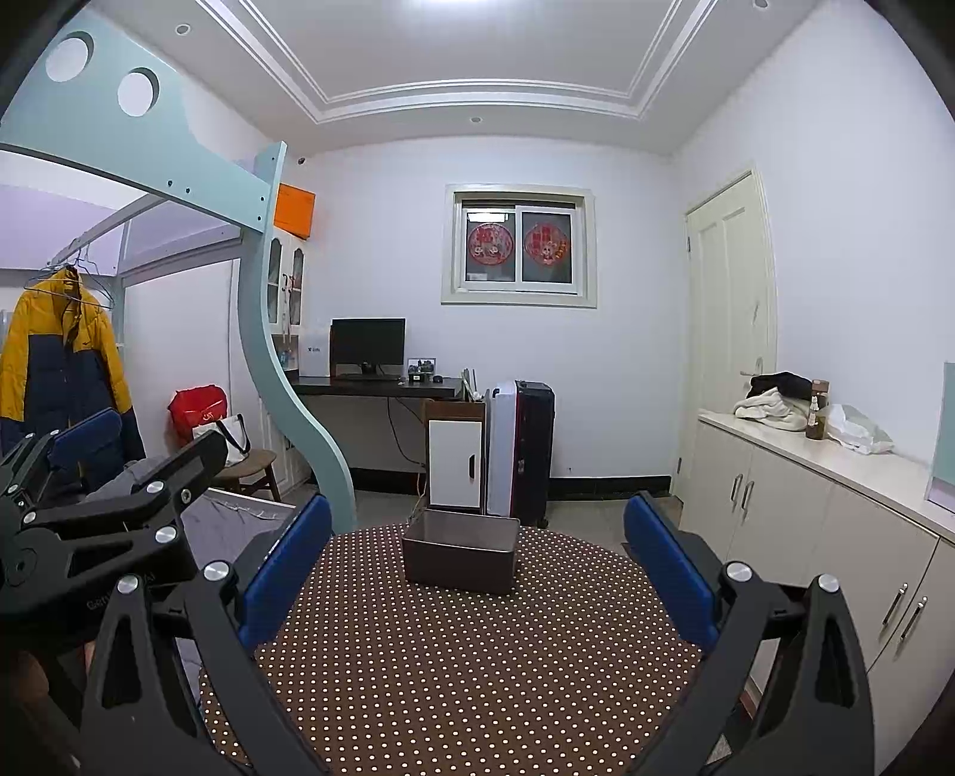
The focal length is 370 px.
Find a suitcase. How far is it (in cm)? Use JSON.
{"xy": [518, 407], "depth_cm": 184.2}
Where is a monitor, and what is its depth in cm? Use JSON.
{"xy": [369, 343], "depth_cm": 227.7}
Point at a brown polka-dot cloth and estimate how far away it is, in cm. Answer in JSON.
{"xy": [558, 674], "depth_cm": 27.2}
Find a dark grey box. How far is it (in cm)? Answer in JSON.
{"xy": [455, 551], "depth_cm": 41.5}
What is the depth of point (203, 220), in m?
0.838
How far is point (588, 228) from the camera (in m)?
2.255
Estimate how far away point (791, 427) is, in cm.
95.8
